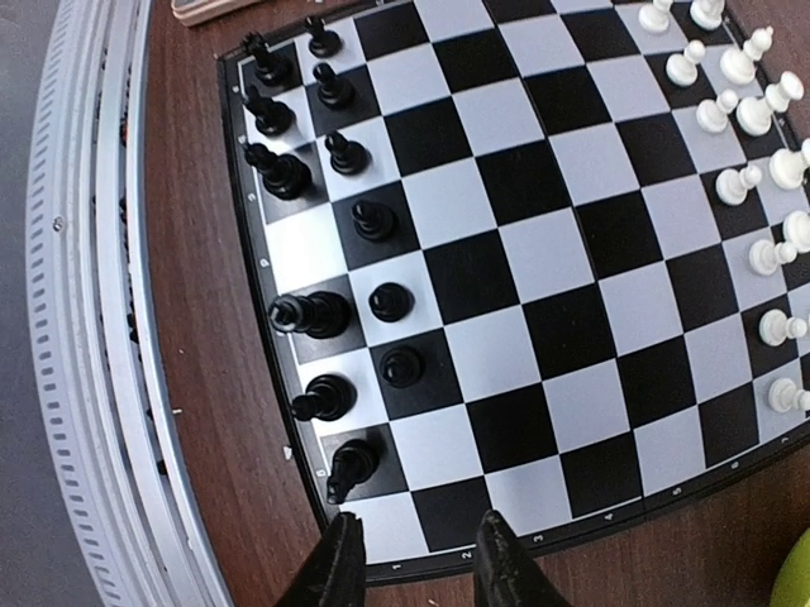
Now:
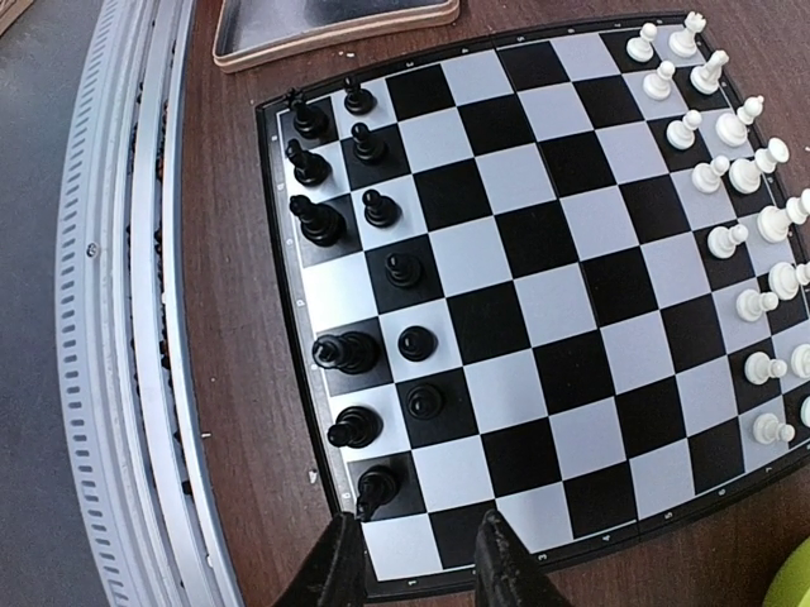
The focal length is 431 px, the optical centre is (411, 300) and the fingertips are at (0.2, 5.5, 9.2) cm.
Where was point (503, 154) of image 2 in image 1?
[483, 91]
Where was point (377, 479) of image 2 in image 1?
[351, 456]
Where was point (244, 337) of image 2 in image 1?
[211, 304]
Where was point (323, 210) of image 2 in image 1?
[285, 160]
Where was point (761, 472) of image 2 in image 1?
[776, 442]
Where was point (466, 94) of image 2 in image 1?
[441, 29]
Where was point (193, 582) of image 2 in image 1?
[174, 565]
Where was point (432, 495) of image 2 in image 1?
[414, 471]
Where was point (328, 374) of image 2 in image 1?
[296, 340]
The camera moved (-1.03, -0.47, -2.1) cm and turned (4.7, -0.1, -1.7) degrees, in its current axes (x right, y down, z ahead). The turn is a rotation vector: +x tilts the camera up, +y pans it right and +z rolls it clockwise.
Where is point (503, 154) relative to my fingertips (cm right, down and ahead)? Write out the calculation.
In image 1: (483, 91)
Lens distortion: too large to triangulate
Depth by eye ≈ 19.8 cm
Right of the camera ≈ 4.5 cm
Down from the camera ≈ -7.1 cm
Offset = (right, down, depth) − fingertips = (4.5, -7.1, 19.8) − (0.2, 5.5, 9.2) = (4.3, -12.6, 10.6) cm
Between the fingers? no
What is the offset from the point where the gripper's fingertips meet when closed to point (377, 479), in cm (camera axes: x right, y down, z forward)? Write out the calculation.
In image 1: (351, 456)
Lens distortion: small
Corrected for the turn = (351, 456) rotated by (-4.7, 0.1, 1.7) degrees = (344, 495)
Disparity in x = 344 − 377 = -33 px
Pixels from centre = 344 − 411 = -67 px
Depth = (focal length × move right − pixels from centre × move ahead) / disparity = (431 × (-1.03) − (-67) × (-2.1)) / (-33) = (-443.93 − 140.7) / (-33) = -584.63 / (-33) = 17.7 cm
Right of the camera ≈ -1.5 cm
Down from the camera ≈ 7.9 cm
Offset = (right, down, depth) − fingertips = (-1.5, 7.9, 17.7) − (0.2, 5.5, 9.2) = (-1.7, 2.4, 8.5) cm
Between the fingers? no
